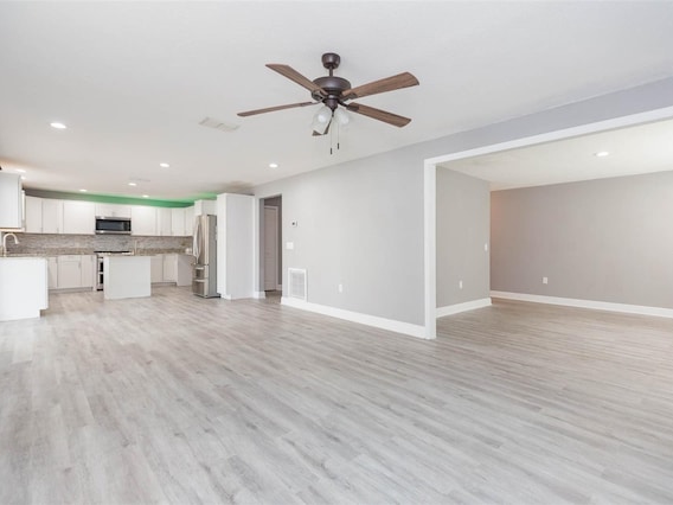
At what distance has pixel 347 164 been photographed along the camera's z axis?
17.5 ft

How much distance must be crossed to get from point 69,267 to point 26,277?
3.38 metres

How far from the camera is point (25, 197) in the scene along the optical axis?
7.79m

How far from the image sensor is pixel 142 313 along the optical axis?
5737 millimetres

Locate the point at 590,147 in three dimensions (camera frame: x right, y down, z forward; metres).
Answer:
(3.31, -1.36, 4.33)

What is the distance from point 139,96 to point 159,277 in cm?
763

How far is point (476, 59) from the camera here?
2420 mm

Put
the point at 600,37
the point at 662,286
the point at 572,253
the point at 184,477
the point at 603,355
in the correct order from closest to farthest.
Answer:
the point at 184,477, the point at 600,37, the point at 603,355, the point at 662,286, the point at 572,253

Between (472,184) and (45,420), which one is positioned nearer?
(45,420)

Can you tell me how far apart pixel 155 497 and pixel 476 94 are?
3537 mm

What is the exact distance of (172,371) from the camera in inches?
121

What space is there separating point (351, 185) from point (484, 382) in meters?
3.41

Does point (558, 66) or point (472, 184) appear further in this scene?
point (472, 184)

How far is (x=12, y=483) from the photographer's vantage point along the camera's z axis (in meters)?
1.64

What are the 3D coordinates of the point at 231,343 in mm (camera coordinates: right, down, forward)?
(-1241, 1076, 4003)

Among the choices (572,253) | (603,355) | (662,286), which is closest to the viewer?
(603,355)

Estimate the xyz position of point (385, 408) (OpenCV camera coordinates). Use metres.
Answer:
(0.35, 1.11, 2.39)

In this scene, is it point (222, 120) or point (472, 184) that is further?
point (472, 184)

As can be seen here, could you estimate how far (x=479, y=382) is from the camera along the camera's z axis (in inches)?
112

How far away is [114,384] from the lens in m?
2.79

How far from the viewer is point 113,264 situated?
7215 mm

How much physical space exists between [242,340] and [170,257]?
6.77 meters

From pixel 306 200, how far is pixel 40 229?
673cm
